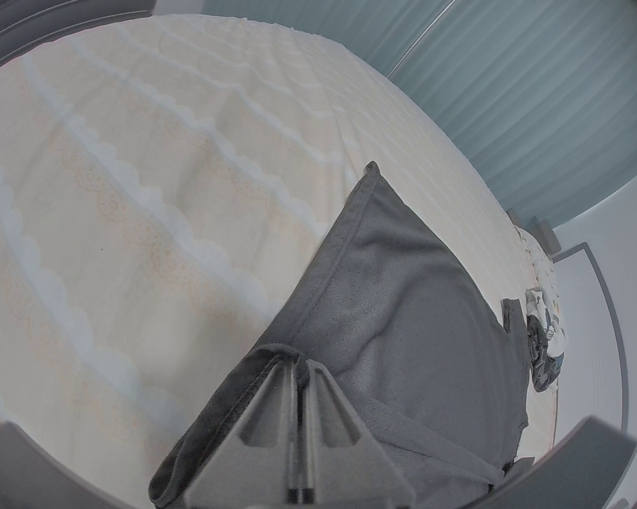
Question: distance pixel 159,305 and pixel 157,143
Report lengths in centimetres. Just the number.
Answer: 11.8

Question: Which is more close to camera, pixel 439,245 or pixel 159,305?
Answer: pixel 159,305

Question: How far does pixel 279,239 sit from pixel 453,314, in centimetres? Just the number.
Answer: 20.8

